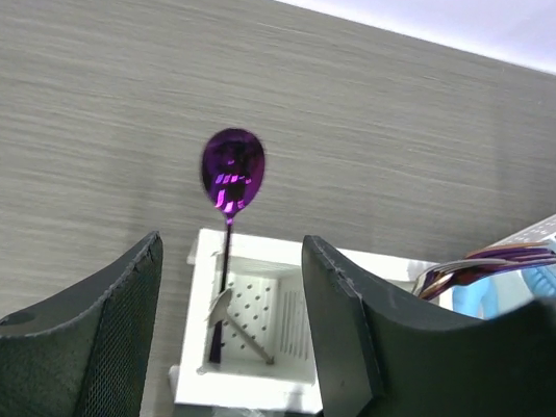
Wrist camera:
Check whether the purple spoon sits less than 14 centimeters away from the jaw tips. Reply YES or NO. YES
